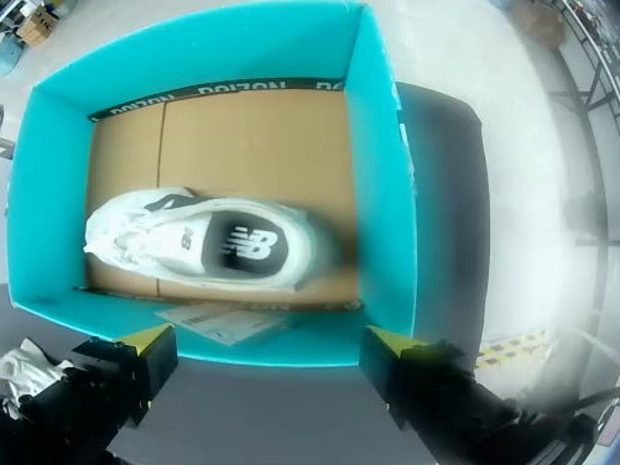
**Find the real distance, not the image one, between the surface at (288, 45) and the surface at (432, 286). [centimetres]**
Approx. 33.0 cm

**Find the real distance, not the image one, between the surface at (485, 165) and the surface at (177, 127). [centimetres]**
Approx. 44.7 cm

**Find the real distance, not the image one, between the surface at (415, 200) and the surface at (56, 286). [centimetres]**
Approx. 42.0 cm

